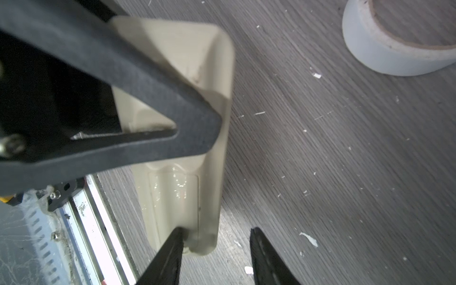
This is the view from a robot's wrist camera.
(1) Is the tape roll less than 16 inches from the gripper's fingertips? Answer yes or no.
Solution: yes
